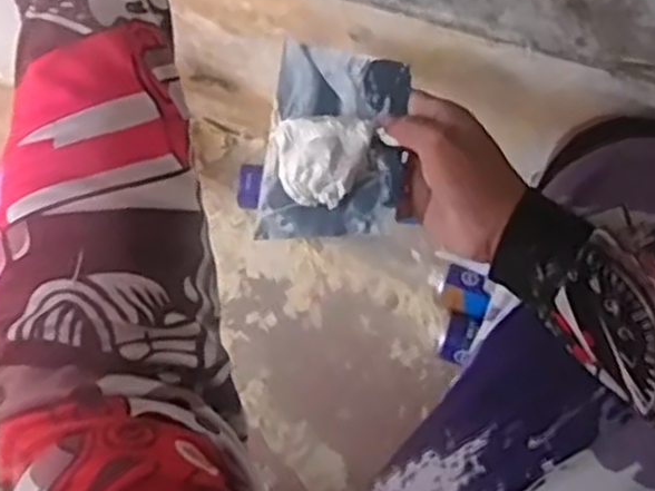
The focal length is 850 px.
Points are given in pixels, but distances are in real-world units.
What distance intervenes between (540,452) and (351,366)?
1.113 feet

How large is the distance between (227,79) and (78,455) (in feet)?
1.788

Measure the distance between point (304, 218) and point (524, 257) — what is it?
0.151 metres

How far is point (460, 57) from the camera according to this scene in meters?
0.646

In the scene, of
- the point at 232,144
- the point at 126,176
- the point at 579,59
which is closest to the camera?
the point at 126,176

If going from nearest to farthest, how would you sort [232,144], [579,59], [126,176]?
[126,176], [579,59], [232,144]

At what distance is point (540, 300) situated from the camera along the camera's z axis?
1.802 feet

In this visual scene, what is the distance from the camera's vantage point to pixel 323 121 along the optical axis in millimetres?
581

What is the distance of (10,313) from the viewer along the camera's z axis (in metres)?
0.331

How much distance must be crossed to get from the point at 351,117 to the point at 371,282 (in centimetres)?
32.4

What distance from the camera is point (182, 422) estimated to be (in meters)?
0.326

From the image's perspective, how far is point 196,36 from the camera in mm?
732

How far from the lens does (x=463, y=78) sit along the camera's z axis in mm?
671

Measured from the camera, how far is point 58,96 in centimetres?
33.2

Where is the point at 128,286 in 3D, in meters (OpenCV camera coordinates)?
(-0.079, 0.016, 0.339)

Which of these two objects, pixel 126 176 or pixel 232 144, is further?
pixel 232 144

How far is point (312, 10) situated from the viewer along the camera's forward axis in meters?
0.640

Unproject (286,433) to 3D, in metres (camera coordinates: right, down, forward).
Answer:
(-0.040, 0.179, 0.855)

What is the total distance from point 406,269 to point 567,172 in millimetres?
316

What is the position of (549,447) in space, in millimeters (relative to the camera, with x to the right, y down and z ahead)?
(135, 120, 542)

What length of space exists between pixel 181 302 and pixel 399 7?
0.331m
